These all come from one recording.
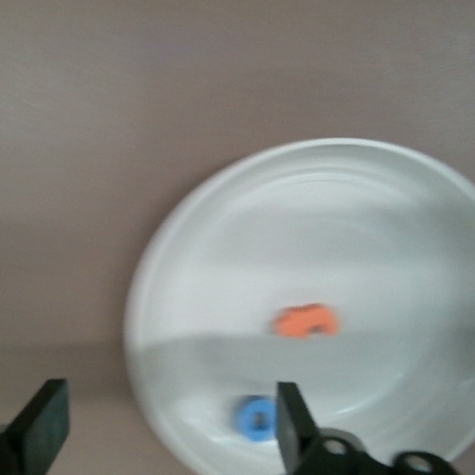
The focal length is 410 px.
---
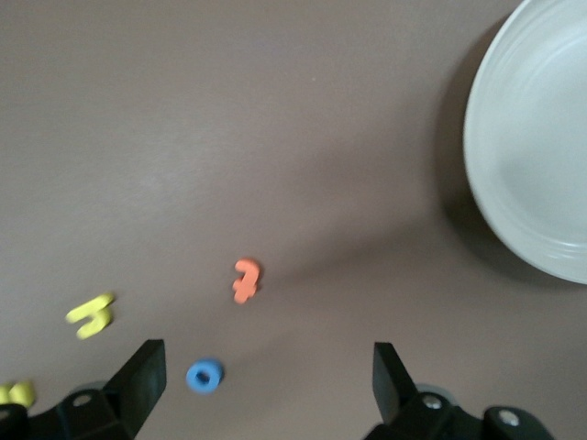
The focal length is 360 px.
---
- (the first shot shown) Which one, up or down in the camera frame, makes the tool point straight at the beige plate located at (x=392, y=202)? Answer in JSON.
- {"answer": "up"}
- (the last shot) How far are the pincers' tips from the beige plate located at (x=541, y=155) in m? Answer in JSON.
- {"answer_m": 0.211}
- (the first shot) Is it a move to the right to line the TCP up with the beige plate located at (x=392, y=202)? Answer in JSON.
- {"answer": true}
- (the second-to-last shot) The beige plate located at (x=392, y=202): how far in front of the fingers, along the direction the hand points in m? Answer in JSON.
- {"answer_m": 0.053}
